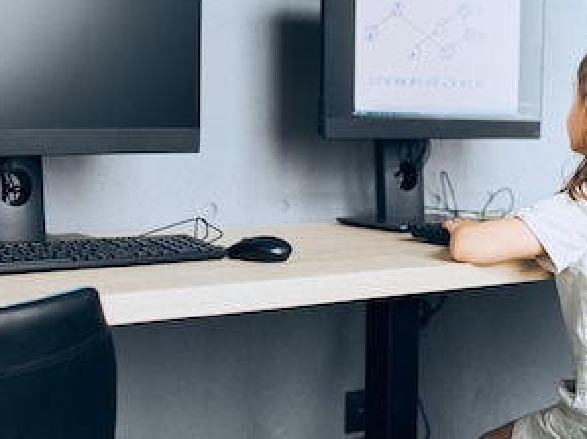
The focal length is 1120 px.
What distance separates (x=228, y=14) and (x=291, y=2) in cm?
15

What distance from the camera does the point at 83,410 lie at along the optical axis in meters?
1.31

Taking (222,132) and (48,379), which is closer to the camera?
(48,379)

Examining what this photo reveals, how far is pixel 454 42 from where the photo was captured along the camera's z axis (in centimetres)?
232

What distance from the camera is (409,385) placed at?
184 centimetres

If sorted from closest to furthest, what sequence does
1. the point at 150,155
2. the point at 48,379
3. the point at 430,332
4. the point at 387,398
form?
the point at 48,379 → the point at 387,398 → the point at 150,155 → the point at 430,332

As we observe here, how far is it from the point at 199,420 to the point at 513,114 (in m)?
0.93

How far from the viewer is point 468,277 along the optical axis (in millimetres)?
1778

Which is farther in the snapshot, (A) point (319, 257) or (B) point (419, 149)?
(B) point (419, 149)

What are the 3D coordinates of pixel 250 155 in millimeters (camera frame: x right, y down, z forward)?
(-86, -128, 2295)

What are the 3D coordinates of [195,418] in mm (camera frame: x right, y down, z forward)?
(-196, 401, 2275)

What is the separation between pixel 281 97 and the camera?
2.32 metres

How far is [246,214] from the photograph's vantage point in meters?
2.30

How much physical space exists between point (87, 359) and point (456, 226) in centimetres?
82

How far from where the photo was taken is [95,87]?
1.88 meters

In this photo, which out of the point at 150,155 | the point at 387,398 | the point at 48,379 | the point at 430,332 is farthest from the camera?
the point at 430,332

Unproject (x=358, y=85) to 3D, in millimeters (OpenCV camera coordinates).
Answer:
(126, -261, 2190)

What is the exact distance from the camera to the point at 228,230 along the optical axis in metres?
2.21

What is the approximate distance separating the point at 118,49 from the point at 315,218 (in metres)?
0.66

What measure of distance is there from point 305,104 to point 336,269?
0.72 metres

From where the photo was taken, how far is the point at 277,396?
93.9 inches

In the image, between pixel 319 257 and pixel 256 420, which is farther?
pixel 256 420

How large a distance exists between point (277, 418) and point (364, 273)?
0.79 m
